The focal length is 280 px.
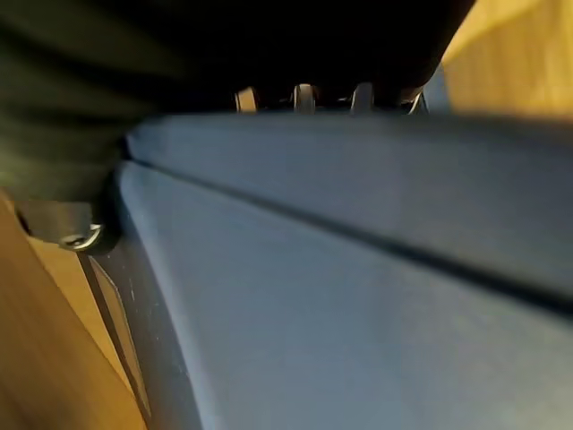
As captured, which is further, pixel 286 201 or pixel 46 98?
pixel 46 98

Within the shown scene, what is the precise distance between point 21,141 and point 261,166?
93 mm

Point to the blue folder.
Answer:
(341, 295)

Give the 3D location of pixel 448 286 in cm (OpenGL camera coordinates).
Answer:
(4.2, -1.4, -6.7)

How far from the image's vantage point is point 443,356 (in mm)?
75

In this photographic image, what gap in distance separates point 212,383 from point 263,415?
0.159 ft

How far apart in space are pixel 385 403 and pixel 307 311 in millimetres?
41

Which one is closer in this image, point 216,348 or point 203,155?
point 203,155

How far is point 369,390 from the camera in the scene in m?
0.094

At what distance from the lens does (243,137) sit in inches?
2.87

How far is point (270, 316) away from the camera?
0.299 ft

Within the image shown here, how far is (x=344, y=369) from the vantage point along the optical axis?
0.095 meters

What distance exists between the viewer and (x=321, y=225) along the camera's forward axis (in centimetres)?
6.3

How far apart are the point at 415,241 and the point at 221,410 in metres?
0.137

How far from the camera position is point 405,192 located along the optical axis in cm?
5.0

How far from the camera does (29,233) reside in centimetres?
12.0

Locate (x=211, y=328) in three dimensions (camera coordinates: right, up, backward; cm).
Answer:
(-2.6, -4.3, -12.1)

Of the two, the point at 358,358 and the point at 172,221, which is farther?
the point at 172,221
